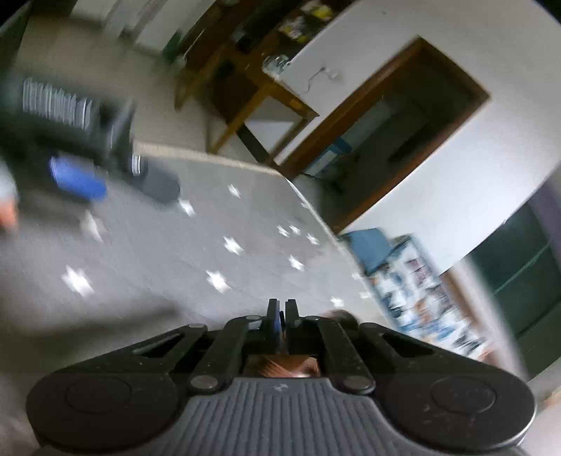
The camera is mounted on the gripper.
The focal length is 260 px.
Can you tell how far the point at (277,54) is from the camera, in metres? Tell me briefly.
That's 2.52 meters.

Find the distance between the point at (303,91) and the camera. Answer in metres. Tell me briefly.
It's 2.22 meters away.

Let me know the depth of the point at (337,196). Answer in metres. Tell me briefly.
The camera is 3.94 meters from the point at (337,196).

